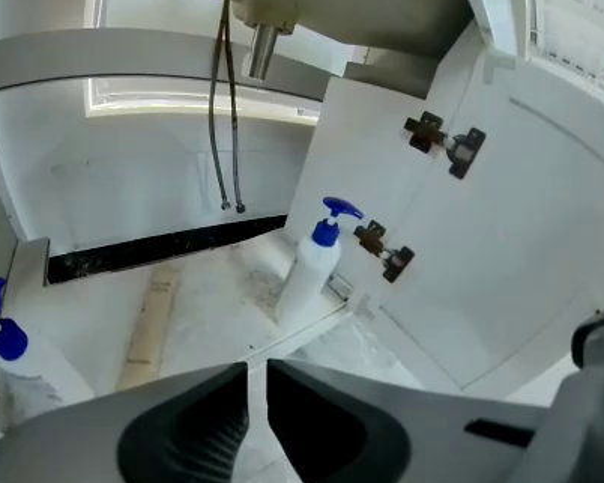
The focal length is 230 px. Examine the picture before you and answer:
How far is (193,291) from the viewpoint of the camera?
1.073 ft

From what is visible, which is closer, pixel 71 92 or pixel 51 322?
pixel 51 322

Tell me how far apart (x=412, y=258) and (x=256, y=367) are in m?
0.270

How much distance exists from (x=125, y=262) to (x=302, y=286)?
1.779 feet

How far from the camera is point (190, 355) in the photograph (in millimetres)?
249

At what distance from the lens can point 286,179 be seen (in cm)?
74.1

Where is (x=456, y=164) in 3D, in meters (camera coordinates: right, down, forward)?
(0.192, -0.094, 0.259)

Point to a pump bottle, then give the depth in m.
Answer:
[313, 259], 0.263 m

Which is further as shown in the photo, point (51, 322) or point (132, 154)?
point (132, 154)

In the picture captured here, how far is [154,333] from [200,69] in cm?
47.3

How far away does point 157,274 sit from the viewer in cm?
32.5

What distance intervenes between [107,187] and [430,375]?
724 mm

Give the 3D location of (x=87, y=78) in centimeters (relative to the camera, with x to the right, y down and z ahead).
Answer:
(-35.1, -29.4, 23.7)

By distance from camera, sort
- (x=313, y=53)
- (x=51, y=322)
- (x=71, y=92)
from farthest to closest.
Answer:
1. (x=313, y=53)
2. (x=71, y=92)
3. (x=51, y=322)

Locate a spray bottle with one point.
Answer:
(2, 349)

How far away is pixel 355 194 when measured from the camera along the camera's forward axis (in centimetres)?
38.4

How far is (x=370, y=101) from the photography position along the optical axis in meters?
0.329

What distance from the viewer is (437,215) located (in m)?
0.290

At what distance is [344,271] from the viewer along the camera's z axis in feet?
1.408
